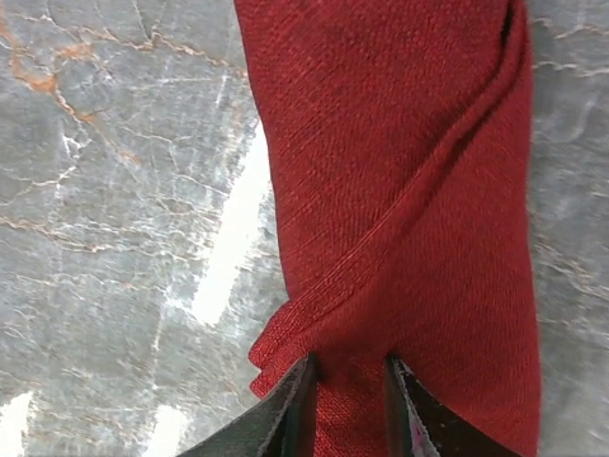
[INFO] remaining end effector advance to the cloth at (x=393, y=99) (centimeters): 3
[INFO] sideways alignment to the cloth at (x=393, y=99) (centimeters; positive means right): 1
